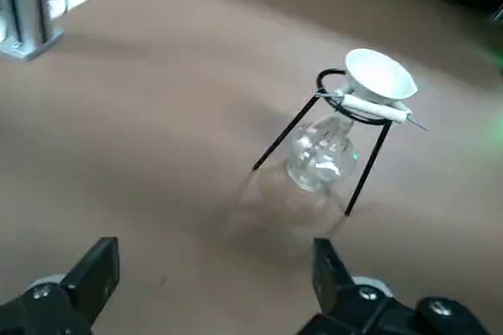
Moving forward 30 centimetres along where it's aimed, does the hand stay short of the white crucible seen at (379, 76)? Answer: No
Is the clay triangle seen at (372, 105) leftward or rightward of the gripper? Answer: Right
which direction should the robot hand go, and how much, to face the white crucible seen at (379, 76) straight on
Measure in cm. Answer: Right: 13.0 centimetres and up: 8.5 centimetres
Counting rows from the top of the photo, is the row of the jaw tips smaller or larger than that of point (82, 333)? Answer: Smaller
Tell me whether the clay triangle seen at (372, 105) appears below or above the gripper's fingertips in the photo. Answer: Above
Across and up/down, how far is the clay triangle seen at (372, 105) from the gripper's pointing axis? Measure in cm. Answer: Right: 12.1 centimetres and up: 6.1 centimetres
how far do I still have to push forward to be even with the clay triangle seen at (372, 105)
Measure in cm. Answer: Around 13.0 centimetres
